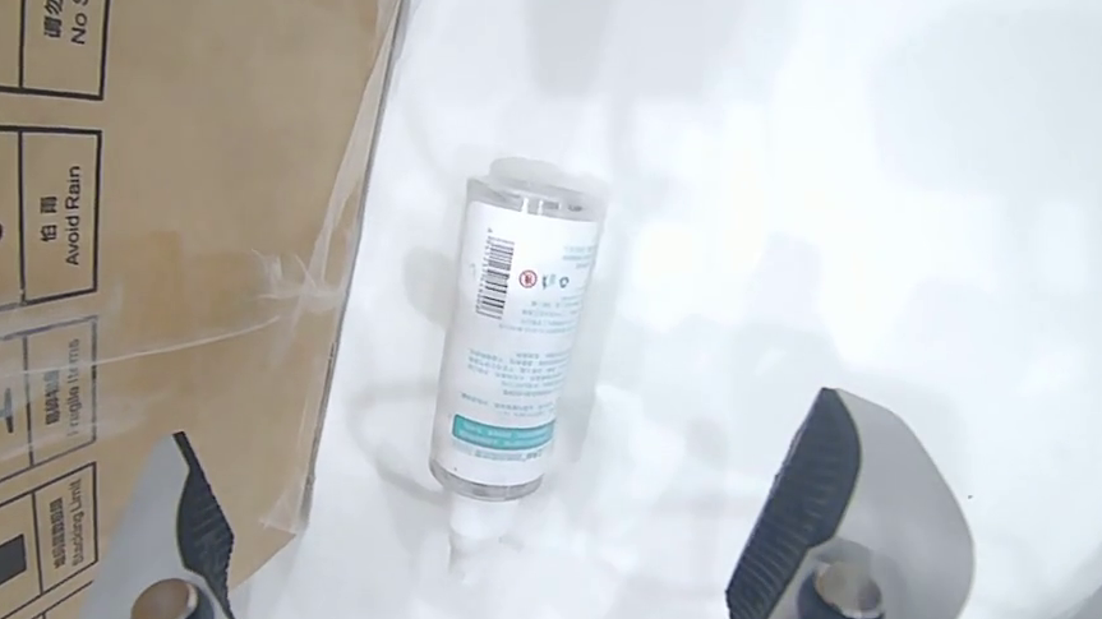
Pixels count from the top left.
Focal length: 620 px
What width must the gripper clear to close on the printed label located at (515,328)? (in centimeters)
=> About 3.6 centimeters, judging by the image.
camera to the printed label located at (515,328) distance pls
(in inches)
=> Depth: 6.9 inches.
